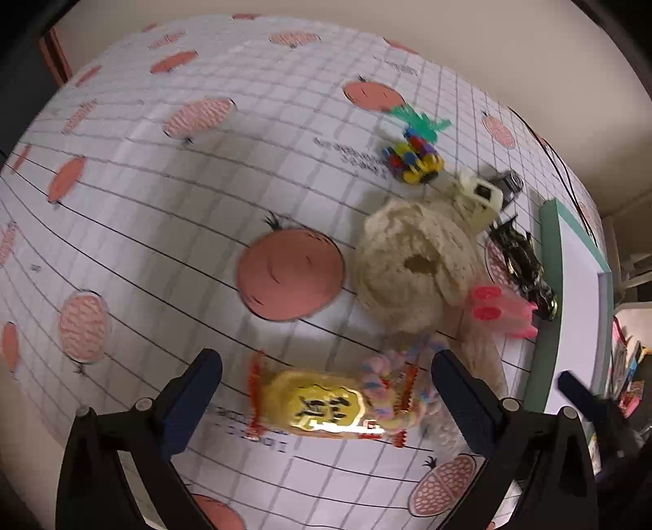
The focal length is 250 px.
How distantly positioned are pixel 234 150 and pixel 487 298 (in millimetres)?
212

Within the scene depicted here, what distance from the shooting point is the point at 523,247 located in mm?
172

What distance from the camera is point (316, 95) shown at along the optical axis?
0.203 metres

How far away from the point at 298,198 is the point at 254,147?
63mm

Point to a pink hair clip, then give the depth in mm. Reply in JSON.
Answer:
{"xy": [501, 310], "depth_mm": 126}

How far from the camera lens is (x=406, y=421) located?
0.396 ft

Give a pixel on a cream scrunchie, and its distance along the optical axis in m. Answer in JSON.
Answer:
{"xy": [412, 261], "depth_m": 0.146}

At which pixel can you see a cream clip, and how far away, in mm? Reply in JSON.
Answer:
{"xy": [477, 196], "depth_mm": 165}

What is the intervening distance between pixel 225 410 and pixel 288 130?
22.1cm

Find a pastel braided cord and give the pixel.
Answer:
(383, 377)

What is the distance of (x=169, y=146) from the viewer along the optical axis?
168mm

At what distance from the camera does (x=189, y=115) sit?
178 millimetres

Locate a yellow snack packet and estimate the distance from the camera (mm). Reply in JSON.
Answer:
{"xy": [322, 408], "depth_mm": 119}

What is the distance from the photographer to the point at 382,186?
0.612ft

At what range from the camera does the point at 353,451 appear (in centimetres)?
14.0

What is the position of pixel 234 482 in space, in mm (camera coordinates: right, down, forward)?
(-63, 140, 123)

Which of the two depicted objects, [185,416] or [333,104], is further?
[333,104]

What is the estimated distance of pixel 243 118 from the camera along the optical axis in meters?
0.184

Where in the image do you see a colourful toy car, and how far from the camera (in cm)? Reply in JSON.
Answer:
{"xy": [416, 157], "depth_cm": 16.0}

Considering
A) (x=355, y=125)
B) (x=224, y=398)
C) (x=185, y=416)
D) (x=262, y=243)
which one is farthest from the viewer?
(x=355, y=125)

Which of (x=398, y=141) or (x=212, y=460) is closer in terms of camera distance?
(x=212, y=460)

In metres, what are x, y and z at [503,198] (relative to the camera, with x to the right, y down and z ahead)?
(0.171, -0.078, 0.185)
